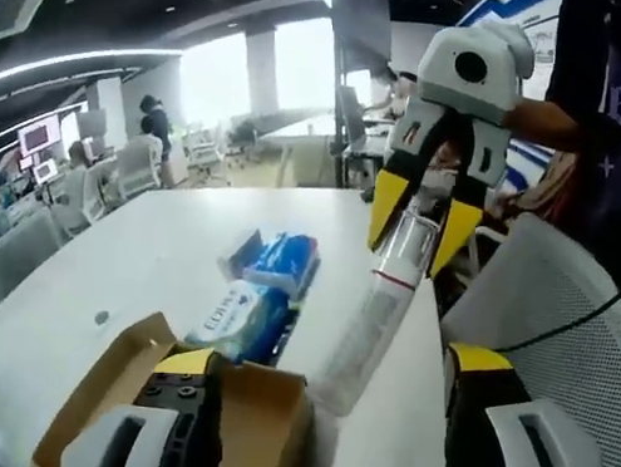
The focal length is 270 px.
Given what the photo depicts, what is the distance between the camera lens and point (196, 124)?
170.07 inches

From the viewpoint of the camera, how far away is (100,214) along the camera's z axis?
75.63 inches

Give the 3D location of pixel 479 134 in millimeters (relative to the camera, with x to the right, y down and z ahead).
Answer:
(120, -71, 152)

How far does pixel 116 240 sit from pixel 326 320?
2.337ft

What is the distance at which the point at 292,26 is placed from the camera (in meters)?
3.932

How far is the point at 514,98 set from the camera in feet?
0.408

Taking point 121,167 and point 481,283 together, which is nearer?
point 481,283

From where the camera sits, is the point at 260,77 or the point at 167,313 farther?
the point at 260,77

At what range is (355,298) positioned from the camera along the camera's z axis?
424 millimetres

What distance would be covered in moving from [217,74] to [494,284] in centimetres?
582.9

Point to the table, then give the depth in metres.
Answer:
(152, 260), 0.567 metres

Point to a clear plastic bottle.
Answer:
(380,301)

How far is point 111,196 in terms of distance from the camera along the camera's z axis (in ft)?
7.656

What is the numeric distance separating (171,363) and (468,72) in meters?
0.230

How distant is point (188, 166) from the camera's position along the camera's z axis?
4032mm

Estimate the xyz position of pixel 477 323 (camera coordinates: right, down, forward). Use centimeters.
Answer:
(21.6, 11.8, 28.4)

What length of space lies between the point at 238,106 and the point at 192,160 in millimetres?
1649

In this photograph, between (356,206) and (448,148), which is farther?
(356,206)

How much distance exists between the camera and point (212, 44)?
13.938 ft
